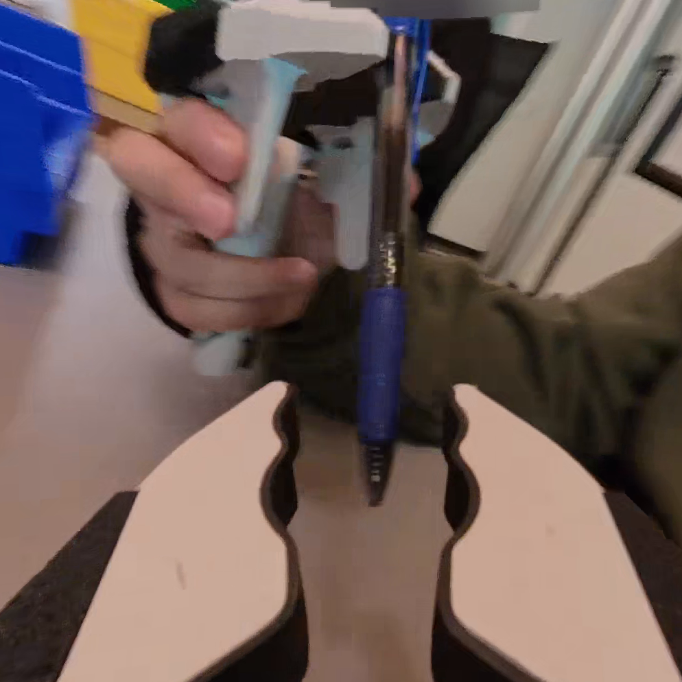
The range from the camera to the surface at (333, 496) is 271 mm.
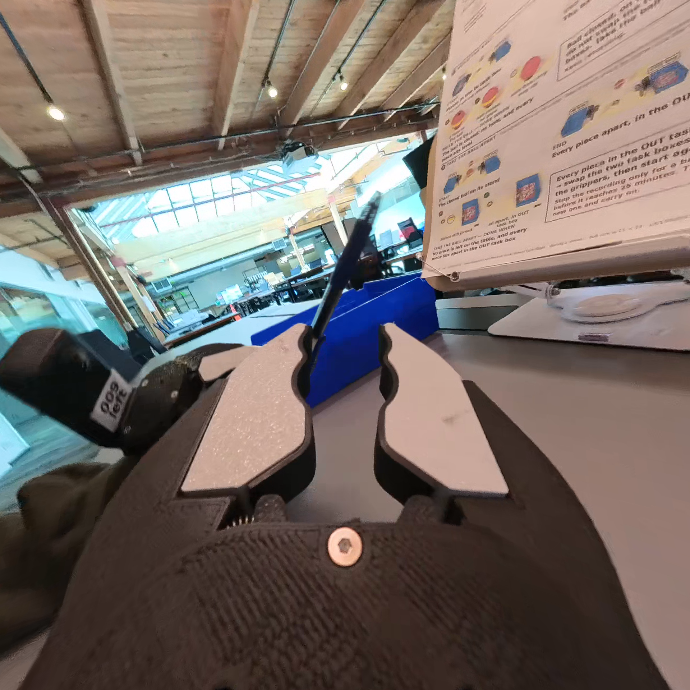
The range from the camera to the surface at (391, 62) is 4300 mm.
